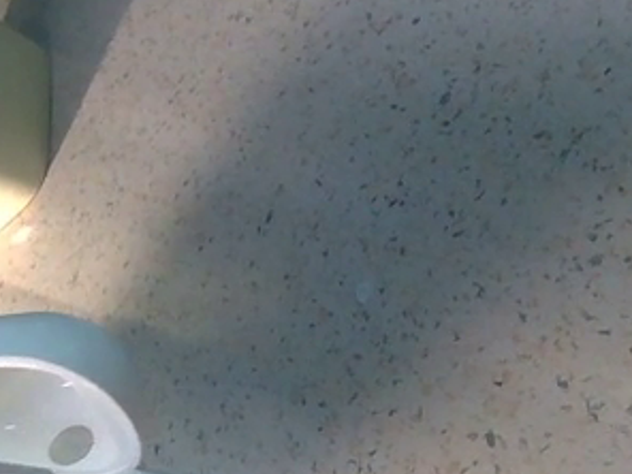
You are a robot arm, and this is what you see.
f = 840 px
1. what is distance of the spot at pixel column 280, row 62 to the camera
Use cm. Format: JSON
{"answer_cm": 36.1}
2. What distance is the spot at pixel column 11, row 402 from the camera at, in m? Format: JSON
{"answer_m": 0.101}
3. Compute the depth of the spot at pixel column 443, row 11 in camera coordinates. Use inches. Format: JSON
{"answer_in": 12.0}
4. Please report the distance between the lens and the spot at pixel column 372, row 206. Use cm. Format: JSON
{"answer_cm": 29.7}
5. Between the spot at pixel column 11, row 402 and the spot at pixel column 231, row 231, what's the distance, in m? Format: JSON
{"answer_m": 0.248}
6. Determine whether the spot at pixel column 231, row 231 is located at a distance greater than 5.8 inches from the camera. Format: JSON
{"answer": true}
